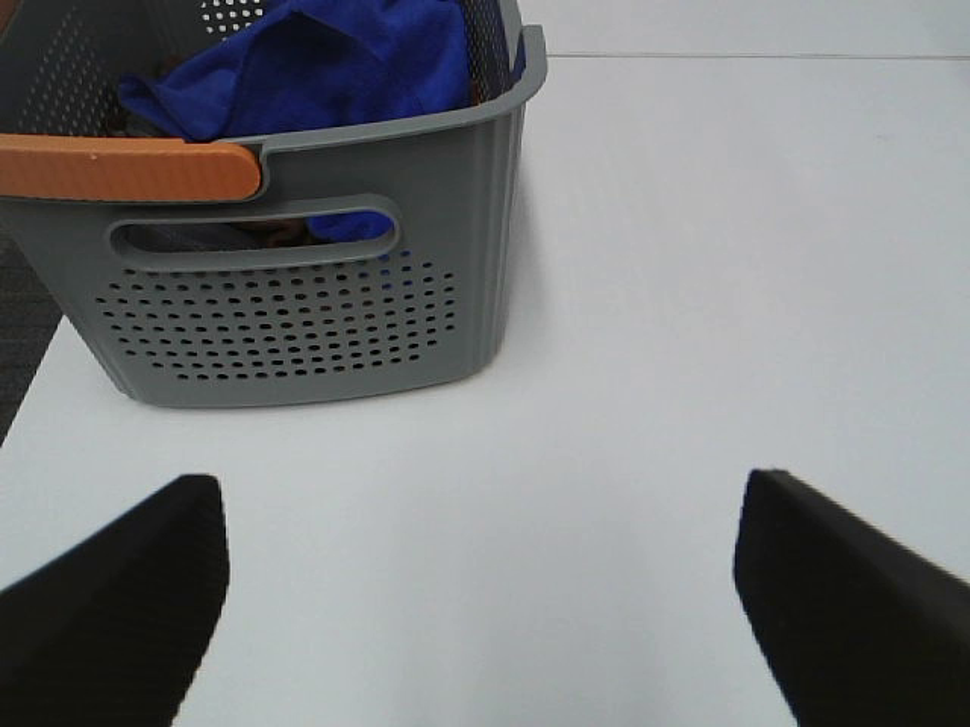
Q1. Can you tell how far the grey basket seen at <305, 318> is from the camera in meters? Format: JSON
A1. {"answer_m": 0.364}

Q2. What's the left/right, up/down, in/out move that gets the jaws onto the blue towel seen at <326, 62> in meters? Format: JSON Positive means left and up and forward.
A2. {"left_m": 0.090, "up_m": 0.062, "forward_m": 0.392}

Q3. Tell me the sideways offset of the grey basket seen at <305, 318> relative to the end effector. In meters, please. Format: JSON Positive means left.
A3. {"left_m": 0.082}

